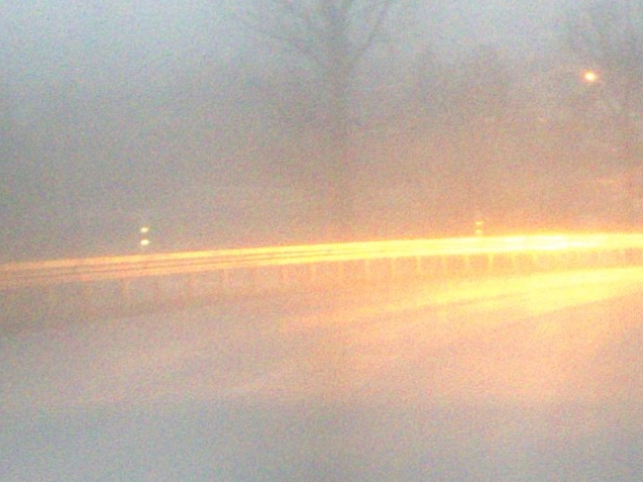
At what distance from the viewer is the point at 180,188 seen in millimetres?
44349

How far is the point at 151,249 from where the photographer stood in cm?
4428

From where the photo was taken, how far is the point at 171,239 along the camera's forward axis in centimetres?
4434

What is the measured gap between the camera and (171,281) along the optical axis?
146ft

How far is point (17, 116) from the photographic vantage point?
62.1 metres

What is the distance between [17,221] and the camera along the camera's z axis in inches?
2456

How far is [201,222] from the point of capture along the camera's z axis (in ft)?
146

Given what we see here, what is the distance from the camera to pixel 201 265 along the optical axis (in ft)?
146

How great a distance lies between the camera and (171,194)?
44260 millimetres
